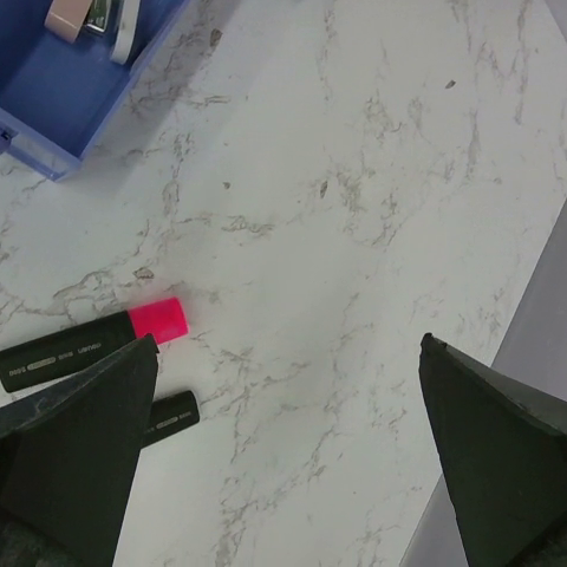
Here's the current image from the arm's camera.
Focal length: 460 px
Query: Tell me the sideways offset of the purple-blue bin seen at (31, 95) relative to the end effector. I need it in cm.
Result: Left by 14.0 cm.
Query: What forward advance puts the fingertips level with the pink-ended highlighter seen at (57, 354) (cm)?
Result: ~5.7 cm.
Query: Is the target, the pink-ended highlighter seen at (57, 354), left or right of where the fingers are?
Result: Left.
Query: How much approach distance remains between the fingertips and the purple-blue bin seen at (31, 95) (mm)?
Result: ~161 mm.
